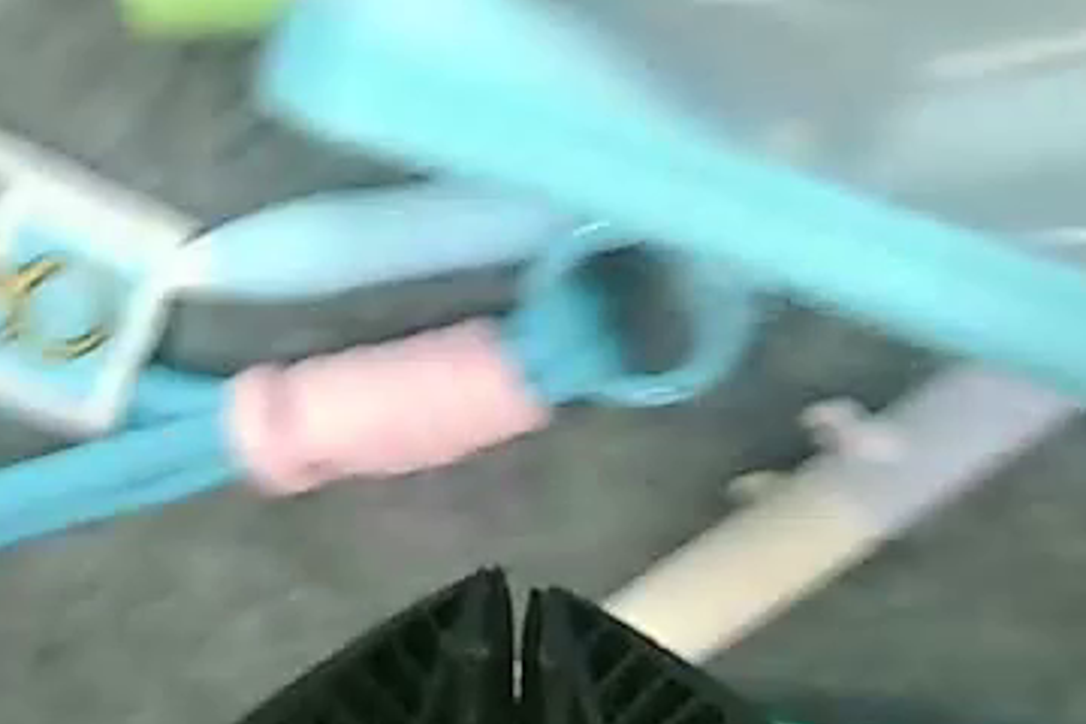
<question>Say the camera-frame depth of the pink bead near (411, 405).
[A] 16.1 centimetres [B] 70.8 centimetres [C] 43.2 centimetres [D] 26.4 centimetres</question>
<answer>[A] 16.1 centimetres</answer>
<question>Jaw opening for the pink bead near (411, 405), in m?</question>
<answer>0.016 metres</answer>
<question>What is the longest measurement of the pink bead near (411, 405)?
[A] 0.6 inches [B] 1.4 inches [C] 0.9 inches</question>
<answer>[B] 1.4 inches</answer>
